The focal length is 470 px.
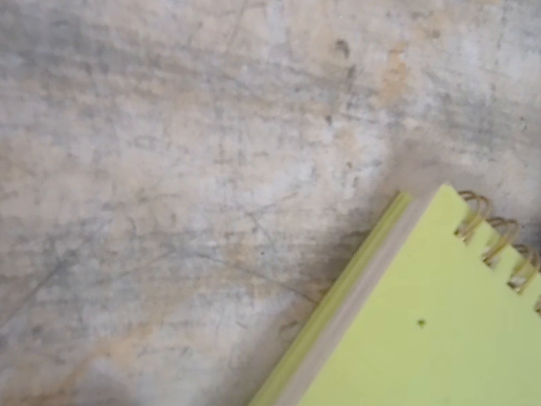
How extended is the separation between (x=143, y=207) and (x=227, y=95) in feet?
0.094

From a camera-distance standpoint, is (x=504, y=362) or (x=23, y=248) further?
(x=504, y=362)

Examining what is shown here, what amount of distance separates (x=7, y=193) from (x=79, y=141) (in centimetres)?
1.5

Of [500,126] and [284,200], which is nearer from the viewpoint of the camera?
[284,200]

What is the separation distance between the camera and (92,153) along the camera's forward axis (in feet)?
0.266

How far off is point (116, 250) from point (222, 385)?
0.130ft

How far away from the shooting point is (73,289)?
8.0cm

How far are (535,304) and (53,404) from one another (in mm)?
111

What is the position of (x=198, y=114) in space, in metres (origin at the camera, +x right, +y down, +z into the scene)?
(-0.015, -0.017, 0.095)

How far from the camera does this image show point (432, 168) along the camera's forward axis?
14.3 cm

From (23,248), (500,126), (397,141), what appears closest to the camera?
(23,248)

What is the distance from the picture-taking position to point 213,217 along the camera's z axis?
0.325 ft

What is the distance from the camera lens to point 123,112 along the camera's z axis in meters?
0.084

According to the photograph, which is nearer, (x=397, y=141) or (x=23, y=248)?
(x=23, y=248)

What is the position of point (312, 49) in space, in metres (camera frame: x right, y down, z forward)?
(0.008, -0.032, 0.113)

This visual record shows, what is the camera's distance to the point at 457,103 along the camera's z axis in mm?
148

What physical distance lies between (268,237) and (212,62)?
0.038m

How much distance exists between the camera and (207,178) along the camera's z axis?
0.097 meters

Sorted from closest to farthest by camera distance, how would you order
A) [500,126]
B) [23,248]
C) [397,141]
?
[23,248]
[397,141]
[500,126]

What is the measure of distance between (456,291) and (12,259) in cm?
9.7

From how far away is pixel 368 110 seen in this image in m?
0.126

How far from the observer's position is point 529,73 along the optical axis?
0.554 feet

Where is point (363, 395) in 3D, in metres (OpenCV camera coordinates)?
(0.019, 0.039, 0.107)
